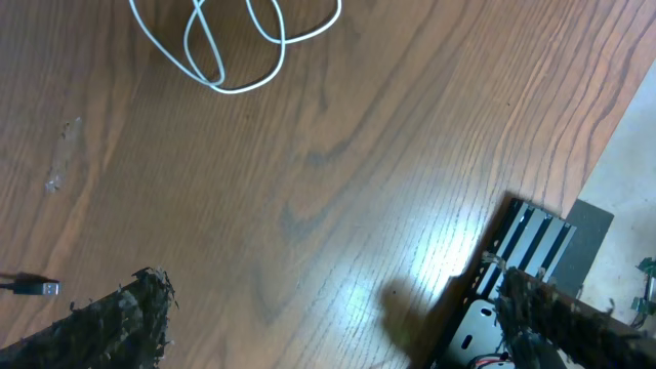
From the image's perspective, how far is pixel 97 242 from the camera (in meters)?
0.344

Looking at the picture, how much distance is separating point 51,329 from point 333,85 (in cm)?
29.4

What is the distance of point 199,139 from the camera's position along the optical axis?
331 millimetres

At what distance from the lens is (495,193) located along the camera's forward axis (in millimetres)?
334

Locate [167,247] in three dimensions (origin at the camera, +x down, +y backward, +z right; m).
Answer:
(0.067, -0.343, -0.163)

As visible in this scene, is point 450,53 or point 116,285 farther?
point 116,285

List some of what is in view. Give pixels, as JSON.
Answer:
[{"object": "white cable", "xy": [241, 88]}]

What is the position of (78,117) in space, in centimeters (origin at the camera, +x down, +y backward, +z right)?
(-6.6, -33.0, -24.7)

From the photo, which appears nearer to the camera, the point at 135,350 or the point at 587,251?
the point at 135,350

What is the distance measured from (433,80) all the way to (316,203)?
0.166 metres

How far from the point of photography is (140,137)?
0.332 m

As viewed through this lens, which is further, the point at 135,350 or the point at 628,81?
the point at 628,81

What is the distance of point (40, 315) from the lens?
35.3cm

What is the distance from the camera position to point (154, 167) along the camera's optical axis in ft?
1.098

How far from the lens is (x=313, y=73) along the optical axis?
0.323 meters

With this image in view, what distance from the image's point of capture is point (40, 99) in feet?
1.080

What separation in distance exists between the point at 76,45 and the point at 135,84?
6.8 centimetres

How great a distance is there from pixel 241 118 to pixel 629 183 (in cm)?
65.3
